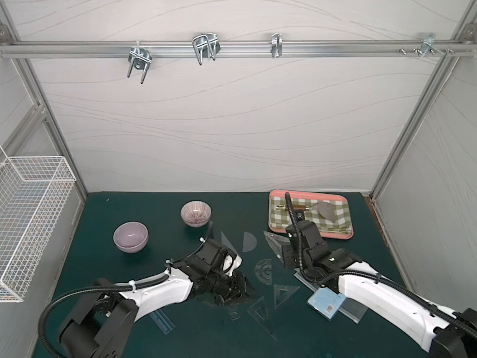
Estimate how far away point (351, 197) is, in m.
1.230
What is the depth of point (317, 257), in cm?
65.1
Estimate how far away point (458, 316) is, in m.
0.456
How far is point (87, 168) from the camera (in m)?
1.167
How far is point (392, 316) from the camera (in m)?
0.509
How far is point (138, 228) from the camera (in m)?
1.054
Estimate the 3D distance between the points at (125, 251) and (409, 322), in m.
0.821
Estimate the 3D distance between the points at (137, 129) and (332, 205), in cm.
77.9
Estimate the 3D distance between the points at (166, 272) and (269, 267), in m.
0.512
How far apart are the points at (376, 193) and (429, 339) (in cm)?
91.0
